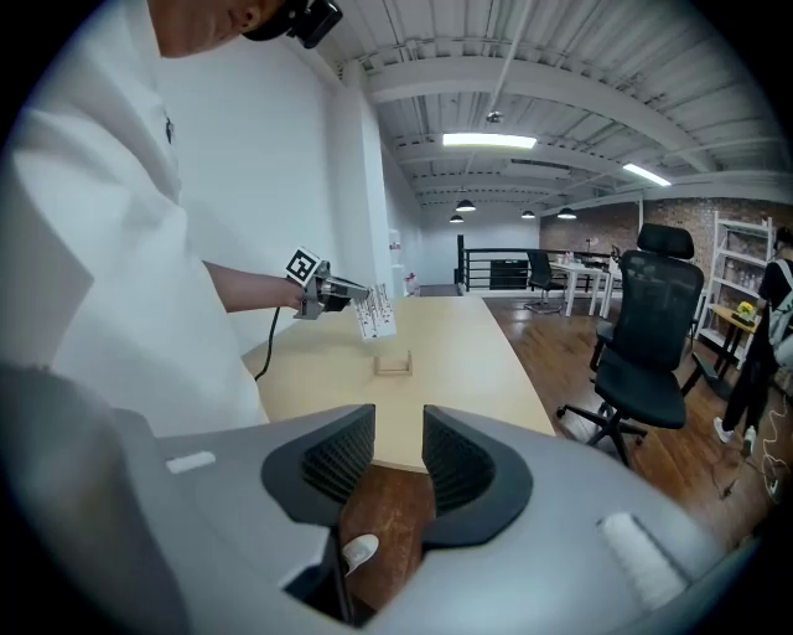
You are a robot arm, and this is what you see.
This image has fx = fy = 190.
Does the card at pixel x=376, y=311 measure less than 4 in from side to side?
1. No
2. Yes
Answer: 2
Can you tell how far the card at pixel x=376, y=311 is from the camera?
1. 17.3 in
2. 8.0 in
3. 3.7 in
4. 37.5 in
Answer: 1
